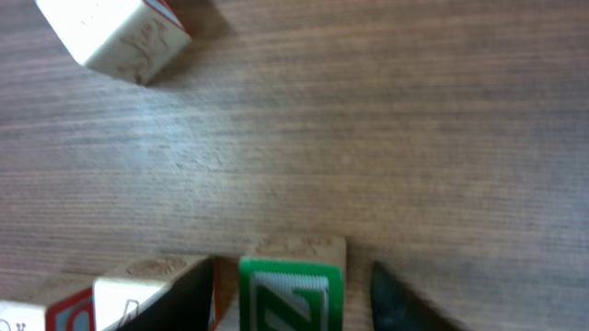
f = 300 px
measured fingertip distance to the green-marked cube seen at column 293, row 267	1.5 centimeters
